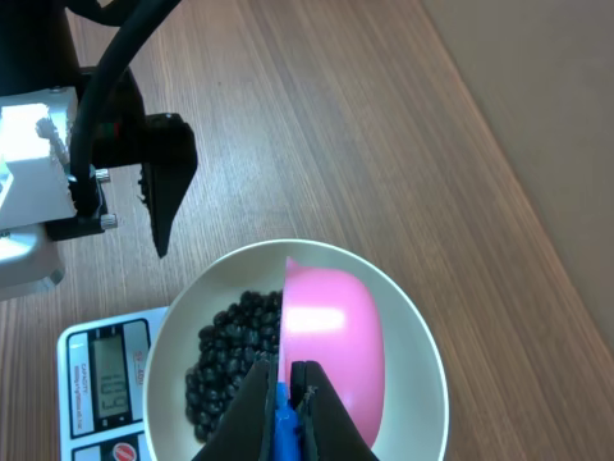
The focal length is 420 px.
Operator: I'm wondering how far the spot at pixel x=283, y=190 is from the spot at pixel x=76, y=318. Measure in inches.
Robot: 8.0 inches.
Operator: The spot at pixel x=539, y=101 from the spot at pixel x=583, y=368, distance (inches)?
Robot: 10.7 inches.
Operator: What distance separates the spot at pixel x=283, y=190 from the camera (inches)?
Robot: 15.5 inches.
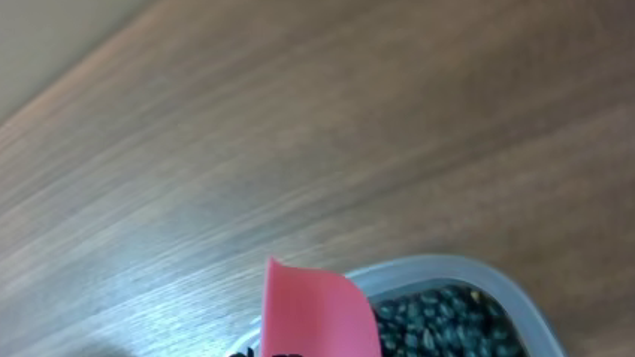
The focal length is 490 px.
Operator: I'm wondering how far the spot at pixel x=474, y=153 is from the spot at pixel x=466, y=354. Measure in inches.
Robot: 4.4 inches.
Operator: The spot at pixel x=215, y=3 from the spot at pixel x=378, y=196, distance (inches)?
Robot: 8.2 inches.
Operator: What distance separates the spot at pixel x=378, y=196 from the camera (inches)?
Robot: 12.0 inches.
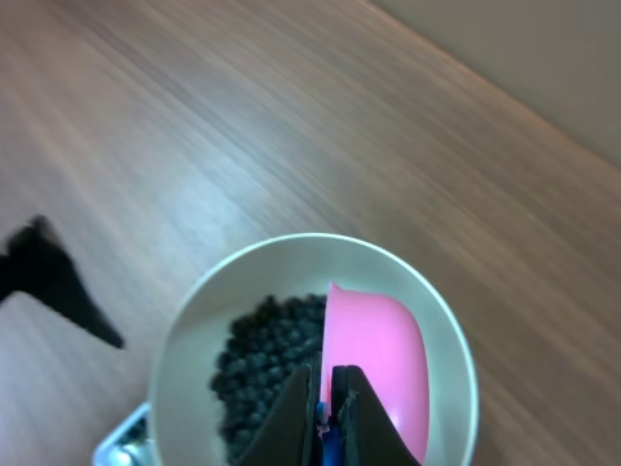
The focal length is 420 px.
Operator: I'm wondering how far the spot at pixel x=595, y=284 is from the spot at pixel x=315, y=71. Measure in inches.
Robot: 12.9 inches.
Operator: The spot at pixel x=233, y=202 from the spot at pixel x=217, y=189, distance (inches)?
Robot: 0.8 inches.
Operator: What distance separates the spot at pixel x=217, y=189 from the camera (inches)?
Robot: 15.2 inches.
